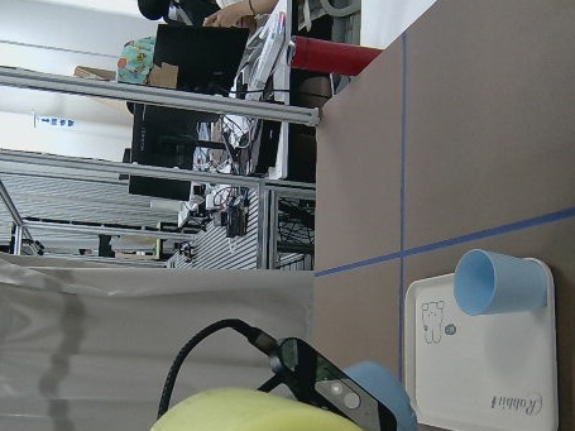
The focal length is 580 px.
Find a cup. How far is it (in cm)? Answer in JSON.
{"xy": [493, 282], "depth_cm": 67.2}
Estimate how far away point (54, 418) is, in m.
1.82
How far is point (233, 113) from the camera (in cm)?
137.1
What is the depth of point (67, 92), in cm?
129.8
